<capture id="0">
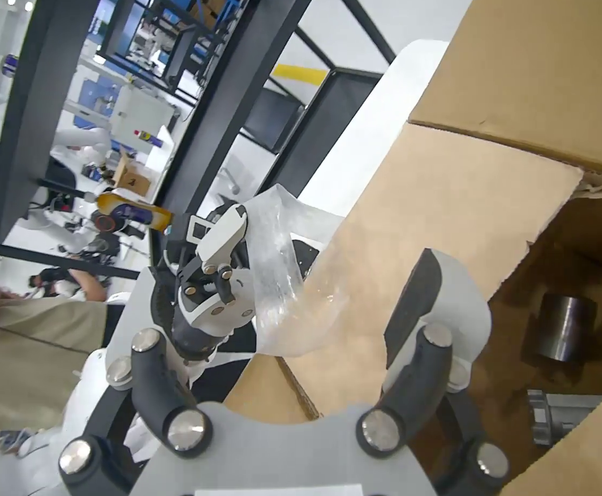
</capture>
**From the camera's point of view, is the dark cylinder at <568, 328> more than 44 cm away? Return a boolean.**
false

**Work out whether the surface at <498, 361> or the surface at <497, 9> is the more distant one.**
the surface at <498, 361>

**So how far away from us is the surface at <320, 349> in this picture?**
21.8 cm

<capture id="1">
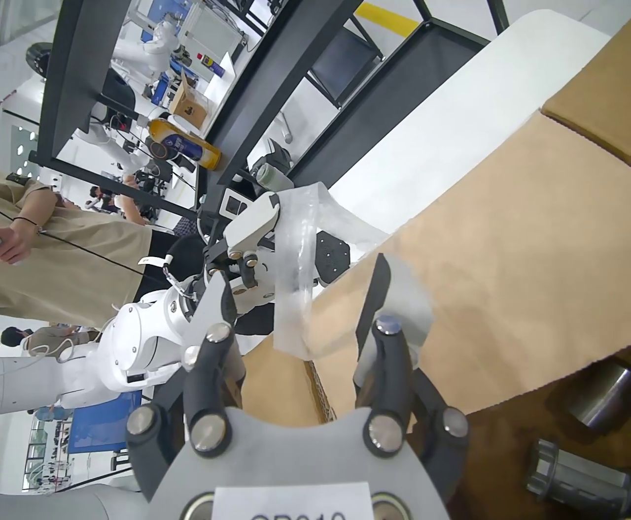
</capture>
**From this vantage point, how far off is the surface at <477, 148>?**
29.9 cm

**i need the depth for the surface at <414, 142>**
37.3 cm

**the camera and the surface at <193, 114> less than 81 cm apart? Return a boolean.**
false

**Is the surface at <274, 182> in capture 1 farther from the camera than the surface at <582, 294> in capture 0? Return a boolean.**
true

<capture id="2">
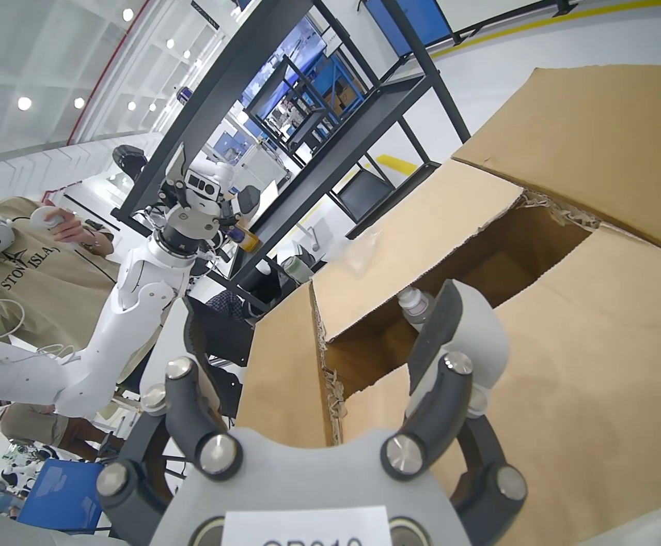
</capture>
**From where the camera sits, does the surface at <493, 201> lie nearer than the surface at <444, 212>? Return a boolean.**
true

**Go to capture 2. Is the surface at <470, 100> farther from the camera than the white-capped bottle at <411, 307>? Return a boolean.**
true

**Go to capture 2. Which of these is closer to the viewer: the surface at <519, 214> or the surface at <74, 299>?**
the surface at <519, 214>

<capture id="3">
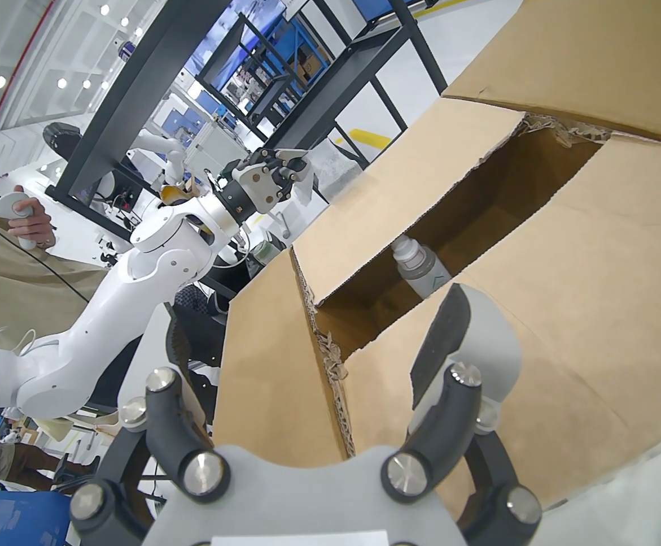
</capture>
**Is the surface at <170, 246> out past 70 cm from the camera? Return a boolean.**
false

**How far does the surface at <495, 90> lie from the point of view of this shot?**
22.2 cm

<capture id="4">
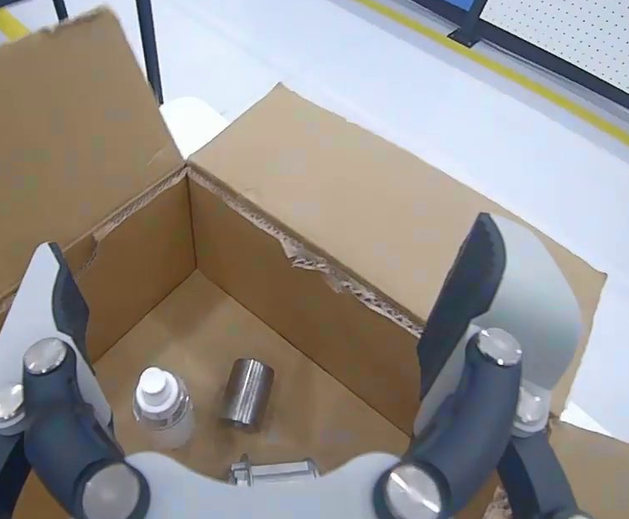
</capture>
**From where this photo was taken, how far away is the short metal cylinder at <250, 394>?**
34.7 cm

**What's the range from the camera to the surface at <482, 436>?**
7.2 cm

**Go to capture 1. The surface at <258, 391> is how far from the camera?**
23.9 cm

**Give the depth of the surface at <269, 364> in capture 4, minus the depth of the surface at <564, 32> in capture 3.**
20.2 cm

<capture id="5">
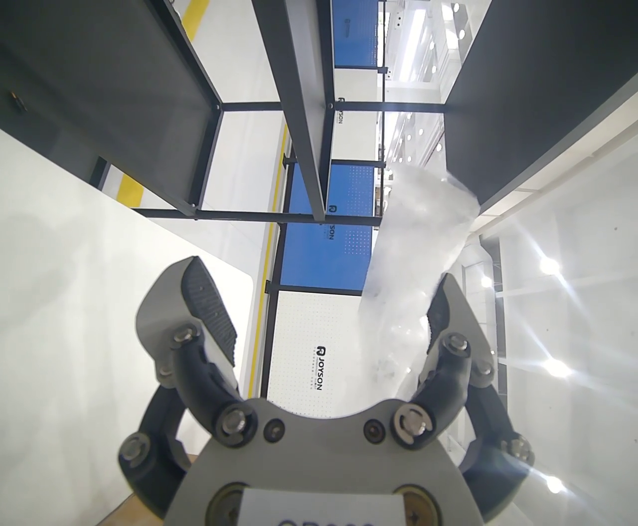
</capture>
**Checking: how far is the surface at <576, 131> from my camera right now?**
24.9 cm

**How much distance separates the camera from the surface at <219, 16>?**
114.1 cm

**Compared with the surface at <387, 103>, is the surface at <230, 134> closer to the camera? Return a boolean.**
false

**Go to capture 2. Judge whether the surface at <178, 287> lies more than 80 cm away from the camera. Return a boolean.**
false

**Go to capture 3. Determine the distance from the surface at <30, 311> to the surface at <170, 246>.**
43.5 cm

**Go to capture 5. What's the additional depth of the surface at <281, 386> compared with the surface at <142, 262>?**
204.5 cm

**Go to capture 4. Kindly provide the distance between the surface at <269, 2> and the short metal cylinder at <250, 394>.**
213.9 cm

